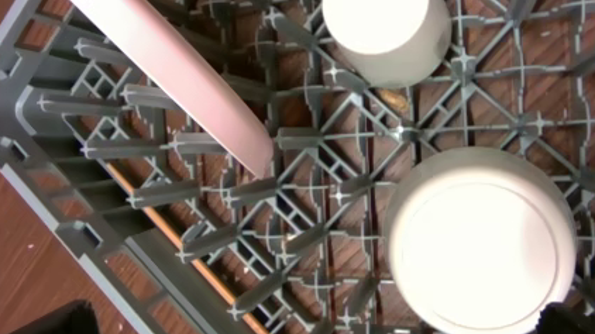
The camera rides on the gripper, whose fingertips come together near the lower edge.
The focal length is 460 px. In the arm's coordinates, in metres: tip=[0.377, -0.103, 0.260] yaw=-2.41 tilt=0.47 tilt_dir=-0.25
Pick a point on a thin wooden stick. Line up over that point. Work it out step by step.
Thin wooden stick: pixel (120, 179)
Where the gripper would land: (399, 206)
Gap right in the image ≈ -0.254 m
Gap up in the image ≈ 0.002 m
Image right, in the arm's axes = (cos(yaw), sin(yaw)) = (cos(-2.41), sin(-2.41)) = (-0.744, -0.668)
Image up, in the arm's axes = (-sin(yaw), cos(yaw)) = (0.668, -0.744)
Move = gap right * image right + gap up * image up = -0.254 * (-0.744, -0.668) + 0.002 * (0.668, -0.744) = (0.190, 0.168) m
New position = tip + move = (0.377, -0.103) + (0.190, 0.168) = (0.567, 0.065) m
Length of the move = sqrt(0.190^2 + 0.168^2) = 0.254 m
Lined up before the move (within 0.02 m)? 0.254 >= 0.02, so no
